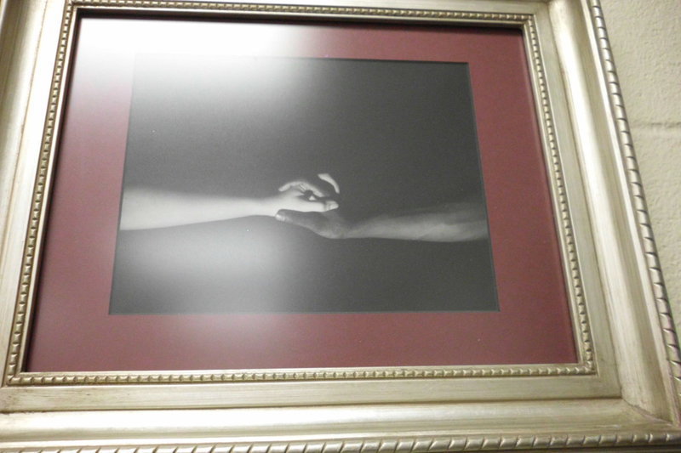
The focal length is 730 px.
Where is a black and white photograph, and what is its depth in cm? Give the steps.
Pixel: (300, 189)
Edges: (123, 186), (481, 193)
Size in the image = √((481 - 123)² + (193 - 186)²) = 358 px
True size ≈ 34.7 cm
Distance from the camera = focal length × true size / size in the image = 730 × 34.7 / 358 = 70.8 cm
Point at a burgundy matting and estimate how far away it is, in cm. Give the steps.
Pixel: (299, 336)
Edges: (48, 229), (550, 217)
Size in the image = √((550 - 48)² + (229 - 217)²) = 502 px
True size ≈ 47.1 cm
Distance from the camera = focal length × true size / size in the image = 730 × 47.1 / 502 = 68.5 cm
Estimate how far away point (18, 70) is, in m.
0.705
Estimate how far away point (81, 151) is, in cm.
69.9
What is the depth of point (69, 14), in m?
0.739
